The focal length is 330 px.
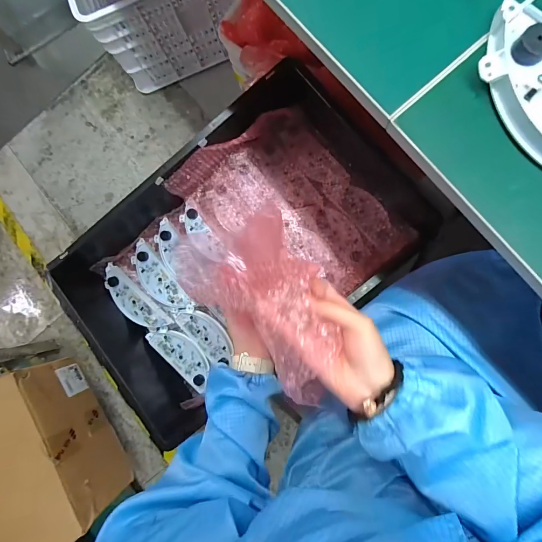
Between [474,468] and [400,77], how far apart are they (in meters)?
0.395

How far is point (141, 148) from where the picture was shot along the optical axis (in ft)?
3.680

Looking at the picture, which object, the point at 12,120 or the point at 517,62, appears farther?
the point at 12,120

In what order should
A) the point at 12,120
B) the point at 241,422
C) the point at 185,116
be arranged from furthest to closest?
the point at 12,120
the point at 185,116
the point at 241,422

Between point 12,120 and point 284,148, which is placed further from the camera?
point 12,120

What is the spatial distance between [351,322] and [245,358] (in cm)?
19.4

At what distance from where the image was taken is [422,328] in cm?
40.8

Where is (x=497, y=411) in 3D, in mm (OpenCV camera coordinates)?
(197, 123, 287)

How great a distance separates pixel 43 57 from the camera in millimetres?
1266

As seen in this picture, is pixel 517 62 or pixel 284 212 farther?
pixel 284 212

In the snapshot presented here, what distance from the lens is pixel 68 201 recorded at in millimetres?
1153

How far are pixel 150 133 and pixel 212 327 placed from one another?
0.791 metres

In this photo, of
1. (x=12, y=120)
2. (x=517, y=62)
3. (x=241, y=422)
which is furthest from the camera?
(x=12, y=120)

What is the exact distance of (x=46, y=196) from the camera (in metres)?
1.160

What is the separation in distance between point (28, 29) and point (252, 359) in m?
1.508

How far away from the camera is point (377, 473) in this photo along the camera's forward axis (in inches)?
13.54

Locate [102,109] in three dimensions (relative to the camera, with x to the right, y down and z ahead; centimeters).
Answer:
(-59.0, -56.5, 114.9)

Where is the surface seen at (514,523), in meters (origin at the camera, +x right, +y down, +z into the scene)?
(0.194, 0.201, 0.261)

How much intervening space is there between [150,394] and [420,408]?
21.41 inches

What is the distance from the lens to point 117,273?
71.2cm

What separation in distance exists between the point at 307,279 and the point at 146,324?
51.0 cm

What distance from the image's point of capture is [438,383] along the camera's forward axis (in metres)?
0.290

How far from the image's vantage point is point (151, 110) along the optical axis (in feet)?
3.679
